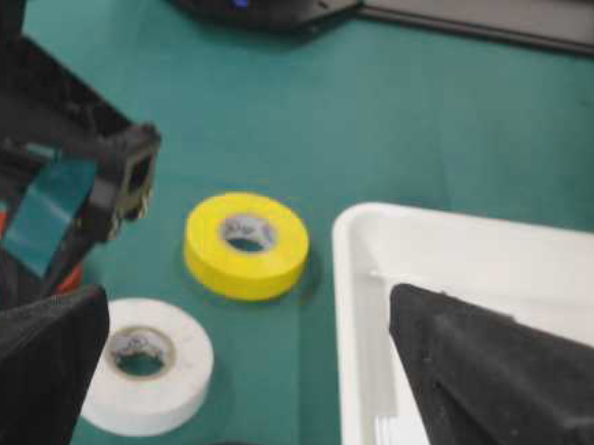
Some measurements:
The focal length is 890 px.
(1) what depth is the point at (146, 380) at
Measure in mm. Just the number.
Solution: 423
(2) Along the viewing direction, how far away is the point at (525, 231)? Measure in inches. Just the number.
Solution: 20.8
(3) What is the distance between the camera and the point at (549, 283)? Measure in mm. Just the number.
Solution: 545
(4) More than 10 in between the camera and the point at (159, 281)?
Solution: Yes.
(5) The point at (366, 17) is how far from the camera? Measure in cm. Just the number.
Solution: 77.4
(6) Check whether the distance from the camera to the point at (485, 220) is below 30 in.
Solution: Yes.
